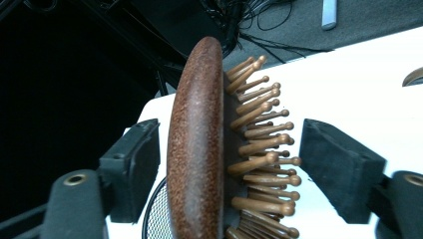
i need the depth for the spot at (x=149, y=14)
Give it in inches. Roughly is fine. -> 53 inches
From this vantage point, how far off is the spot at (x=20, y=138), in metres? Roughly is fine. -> 0.97 metres
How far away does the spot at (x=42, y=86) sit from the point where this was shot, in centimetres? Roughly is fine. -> 105 centimetres
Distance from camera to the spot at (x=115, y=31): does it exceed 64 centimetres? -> Yes
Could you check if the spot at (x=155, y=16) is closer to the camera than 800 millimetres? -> No
